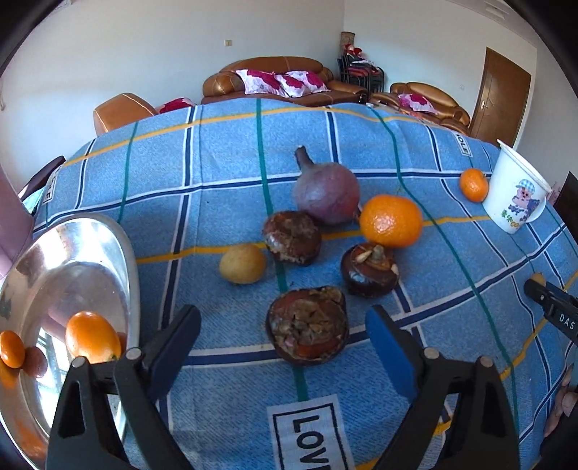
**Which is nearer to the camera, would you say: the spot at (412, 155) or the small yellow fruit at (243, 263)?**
small yellow fruit at (243, 263)

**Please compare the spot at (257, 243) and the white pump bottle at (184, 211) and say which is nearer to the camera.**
not in the image

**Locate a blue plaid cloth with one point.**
(224, 174)

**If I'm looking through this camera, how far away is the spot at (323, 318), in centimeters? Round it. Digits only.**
10

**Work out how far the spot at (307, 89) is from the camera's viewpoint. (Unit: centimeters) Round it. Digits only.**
204

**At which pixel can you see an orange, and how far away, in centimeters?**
(391, 221), 13 cm

